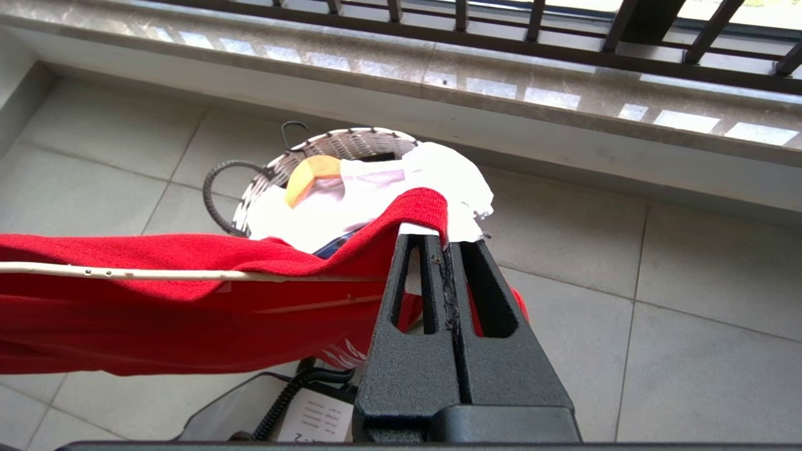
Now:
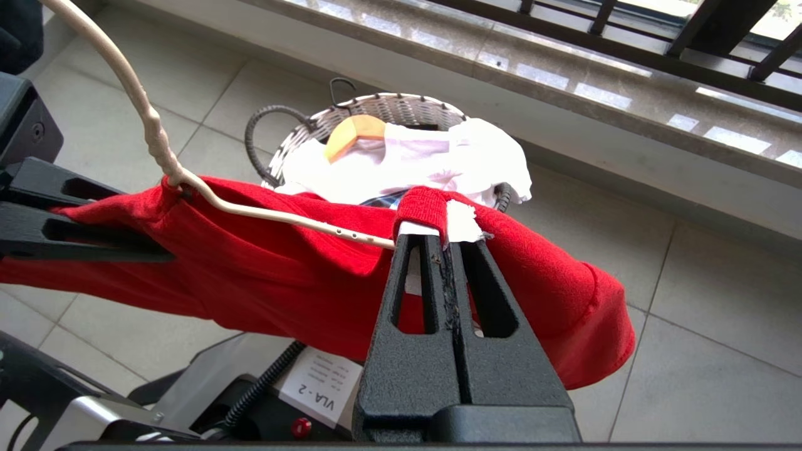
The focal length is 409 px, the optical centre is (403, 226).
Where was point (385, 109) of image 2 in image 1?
[340, 145]
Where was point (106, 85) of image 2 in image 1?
[71, 157]
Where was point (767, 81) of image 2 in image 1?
[701, 63]
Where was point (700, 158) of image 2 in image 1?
[654, 143]
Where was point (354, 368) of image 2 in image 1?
[346, 408]
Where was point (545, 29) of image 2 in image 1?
[483, 43]
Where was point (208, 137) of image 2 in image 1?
[179, 193]
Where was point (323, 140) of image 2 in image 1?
[283, 185]
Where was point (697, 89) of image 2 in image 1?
[639, 77]
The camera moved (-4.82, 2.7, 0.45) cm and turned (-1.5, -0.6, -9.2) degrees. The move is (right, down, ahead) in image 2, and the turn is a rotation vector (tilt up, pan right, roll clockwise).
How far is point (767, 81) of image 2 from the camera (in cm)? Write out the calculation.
Same point in image 1: (701, 63)
Lens distortion: small
Corrected for the turn = (701, 63) rotated by (1.5, 0.6, 9.2) degrees = (734, 100)
Disparity in x = 734 - 767 = -33 px
Pixels from centre = 734 - 403 = 331 px
Depth = (focal length · move right - pixels from centre · move ahead) / disparity = (409 · (-4.82) - 331 · 0.45) / (-33) = (-1971.38 - 148.95) / (-33) = -2120.33 / (-33) = 64.3 cm
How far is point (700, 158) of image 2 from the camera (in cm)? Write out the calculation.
Same point in image 1: (654, 143)
Lens distortion: small
Corrected for the turn = (654, 143) rotated by (1.5, 0.6, 9.2) degrees = (672, 173)
Disparity in x = 672 - 700 = -28 px
Pixels from centre = 672 - 403 = 269 px
Depth = (focal length · move right - pixels from centre · move ahead) / disparity = (409 · (-4.82) - 269 · 0.45) / (-28) = (-1971.38 - 121.05) / (-28) = -2092.43 / (-28) = 74.7 cm
